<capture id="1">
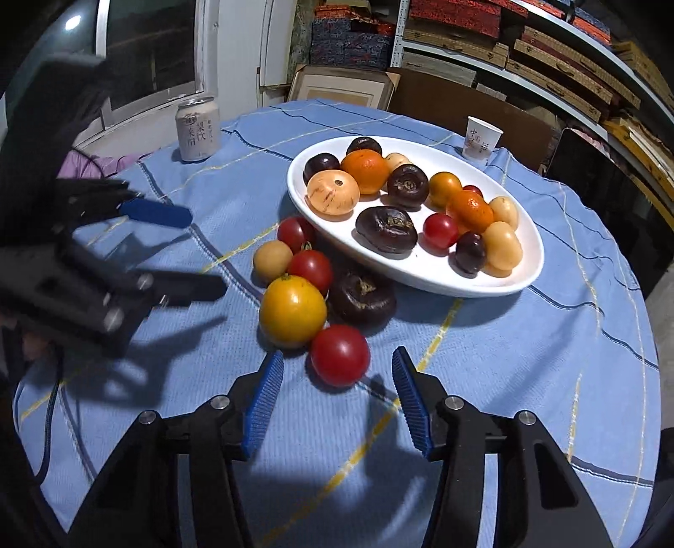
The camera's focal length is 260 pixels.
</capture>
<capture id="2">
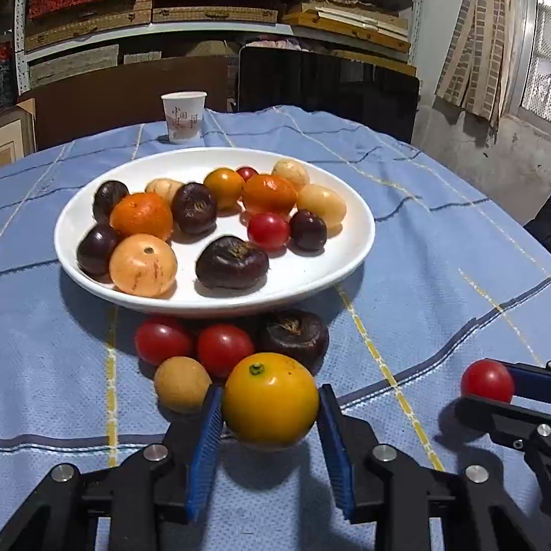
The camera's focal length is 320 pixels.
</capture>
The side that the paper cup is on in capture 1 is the right.
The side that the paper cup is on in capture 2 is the left.
